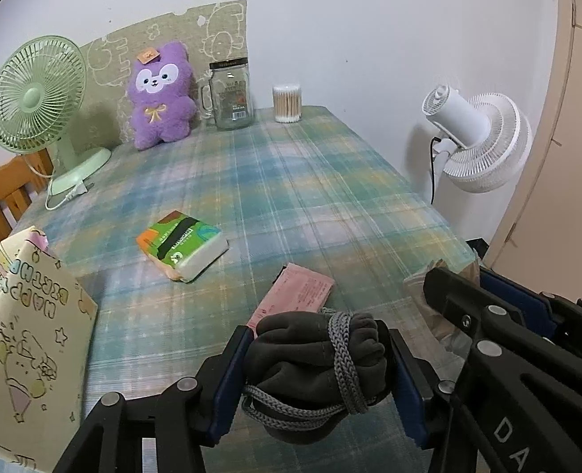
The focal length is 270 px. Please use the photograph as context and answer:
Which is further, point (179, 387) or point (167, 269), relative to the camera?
point (167, 269)

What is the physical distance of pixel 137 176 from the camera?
0.381 meters

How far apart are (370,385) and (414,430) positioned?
0.082 feet

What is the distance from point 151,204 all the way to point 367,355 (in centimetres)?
31.2

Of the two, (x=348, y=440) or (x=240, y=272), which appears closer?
(x=348, y=440)

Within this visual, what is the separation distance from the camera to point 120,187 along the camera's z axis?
1.188 ft

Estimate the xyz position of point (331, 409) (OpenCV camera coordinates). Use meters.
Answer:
(0.013, 0.059, 0.079)

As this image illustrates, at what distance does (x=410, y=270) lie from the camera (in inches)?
8.16

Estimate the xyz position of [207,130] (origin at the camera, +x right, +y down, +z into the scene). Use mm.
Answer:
(-171, -217, 511)

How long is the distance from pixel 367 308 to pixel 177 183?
29.1 centimetres

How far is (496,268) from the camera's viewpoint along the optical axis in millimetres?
1049

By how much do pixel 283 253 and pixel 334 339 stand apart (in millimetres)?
146

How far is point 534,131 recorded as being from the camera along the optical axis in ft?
2.279

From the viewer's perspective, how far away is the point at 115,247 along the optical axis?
0.840 ft

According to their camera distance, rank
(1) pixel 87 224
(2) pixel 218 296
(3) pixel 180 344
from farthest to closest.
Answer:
(1) pixel 87 224 > (2) pixel 218 296 > (3) pixel 180 344

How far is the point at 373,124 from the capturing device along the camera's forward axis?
665 millimetres

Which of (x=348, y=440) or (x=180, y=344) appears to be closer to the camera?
(x=348, y=440)

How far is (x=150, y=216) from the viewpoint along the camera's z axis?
291mm

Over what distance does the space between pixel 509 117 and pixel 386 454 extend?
2.212ft

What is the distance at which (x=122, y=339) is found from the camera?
0.173 metres

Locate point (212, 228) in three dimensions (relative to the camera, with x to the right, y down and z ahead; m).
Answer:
(-0.066, -0.007, 0.223)

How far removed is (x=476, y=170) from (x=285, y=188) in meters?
0.477

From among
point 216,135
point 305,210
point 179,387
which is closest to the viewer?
point 179,387
